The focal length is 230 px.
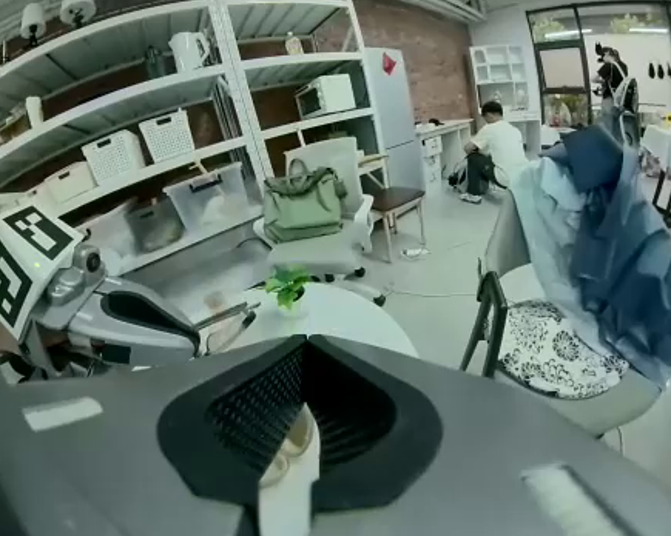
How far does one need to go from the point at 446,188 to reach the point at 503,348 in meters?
2.406

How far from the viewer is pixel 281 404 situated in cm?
9.0

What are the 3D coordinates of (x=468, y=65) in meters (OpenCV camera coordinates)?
(2.407, -3.310, 2.815)

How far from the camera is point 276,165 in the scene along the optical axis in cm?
175.6

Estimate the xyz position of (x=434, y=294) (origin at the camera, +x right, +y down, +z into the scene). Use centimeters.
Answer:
(55.4, 16.2, 129.6)

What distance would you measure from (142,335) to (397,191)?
167.6 centimetres

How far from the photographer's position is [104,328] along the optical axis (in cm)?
12.7

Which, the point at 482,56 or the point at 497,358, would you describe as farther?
the point at 482,56

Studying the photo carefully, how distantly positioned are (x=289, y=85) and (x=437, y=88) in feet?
7.782

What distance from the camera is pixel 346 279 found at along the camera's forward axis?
1.538 metres

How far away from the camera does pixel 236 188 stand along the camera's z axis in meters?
1.112

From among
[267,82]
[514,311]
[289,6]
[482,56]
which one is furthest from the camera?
[482,56]

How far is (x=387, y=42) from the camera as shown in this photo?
1.933 metres

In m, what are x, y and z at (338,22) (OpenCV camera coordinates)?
(0.101, -2.468, 1.583)

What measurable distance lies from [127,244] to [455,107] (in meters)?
4.348

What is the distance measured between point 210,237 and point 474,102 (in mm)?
4470

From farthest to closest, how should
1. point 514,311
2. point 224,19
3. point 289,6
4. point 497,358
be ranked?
point 289,6 > point 224,19 > point 514,311 > point 497,358

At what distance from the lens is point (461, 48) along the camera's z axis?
2648mm

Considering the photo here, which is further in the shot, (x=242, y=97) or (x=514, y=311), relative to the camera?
(x=242, y=97)

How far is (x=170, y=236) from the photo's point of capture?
106.0cm

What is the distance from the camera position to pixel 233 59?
853 millimetres

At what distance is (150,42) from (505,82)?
461.4 cm

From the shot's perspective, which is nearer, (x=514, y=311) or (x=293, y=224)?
(x=514, y=311)
